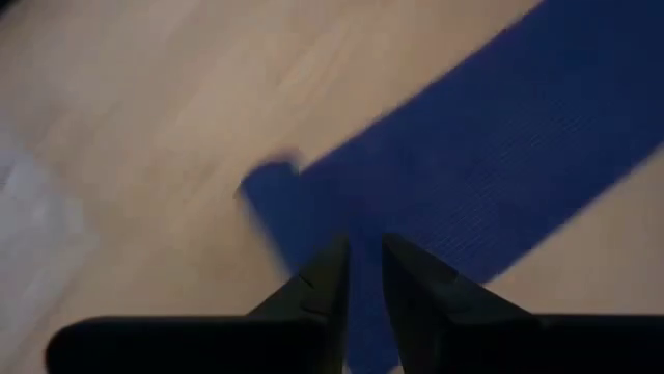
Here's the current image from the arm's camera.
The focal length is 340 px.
true distance the spot at (77, 157) to the spot at (407, 303): 225 mm
straight-line distance the spot at (392, 123) to the spot at (29, 157): 228 mm
measured depth of the spot at (228, 111): 208 mm
the spot at (607, 212) depth: 172 mm
the spot at (286, 301) vs the spot at (392, 123) nearer: the spot at (286, 301)
farther object (the spot at (29, 157) | the spot at (407, 303)): the spot at (29, 157)
